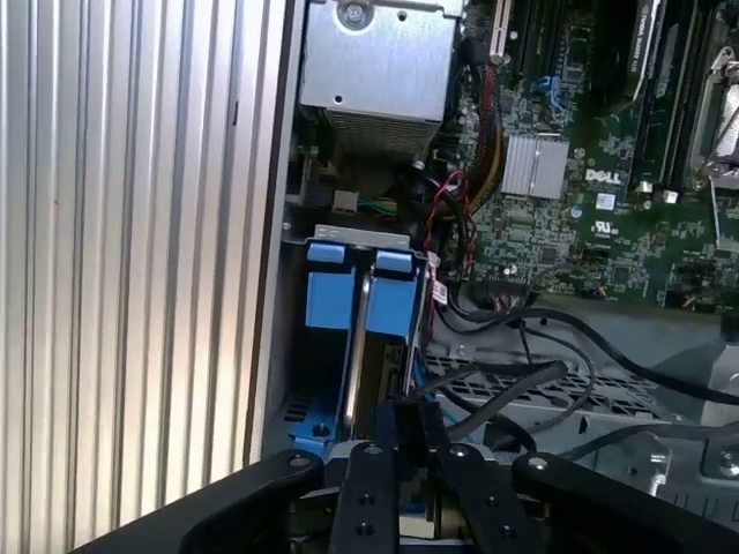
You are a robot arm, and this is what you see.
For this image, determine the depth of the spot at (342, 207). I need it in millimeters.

263 mm.

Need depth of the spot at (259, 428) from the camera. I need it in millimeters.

214 mm.

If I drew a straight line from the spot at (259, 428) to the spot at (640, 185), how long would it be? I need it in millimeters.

306 mm.

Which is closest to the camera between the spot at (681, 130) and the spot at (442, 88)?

The spot at (442, 88).

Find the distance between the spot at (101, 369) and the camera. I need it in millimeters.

375 mm.

